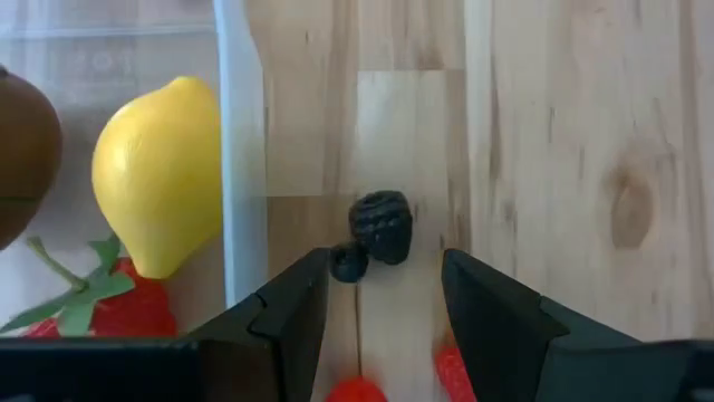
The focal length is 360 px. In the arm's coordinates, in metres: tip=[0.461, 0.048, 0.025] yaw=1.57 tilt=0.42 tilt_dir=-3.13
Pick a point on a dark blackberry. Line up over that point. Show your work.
Dark blackberry: at (380, 225)
Spot straight below the gripper: (389, 263)
Gap right in the picture ≈ -0.003 m
Gap up in the picture ≈ 0.013 m
Picture right, in the arm's axes = (cos(yaw), sin(yaw)) = (cos(1.57), sin(1.57)) = (0.001, 1.000)
Picture up, in the arm's axes = (-sin(yaw), cos(yaw)) = (-1.000, 0.001)
Move = gap right × picture right + gap up × picture up = -0.003 × (0.001, 1.000) + 0.013 × (-1.000, 0.001) = (-0.013, -0.003) m
Goal = tip + move = (0.461, 0.048) + (-0.013, -0.003) = (0.448, 0.045) m
Distance to move = √((-0.013)² + (-0.003)²) = 0.013 m
Already lined up (within 0.02 m)? 0.013 < 0.02, so yes
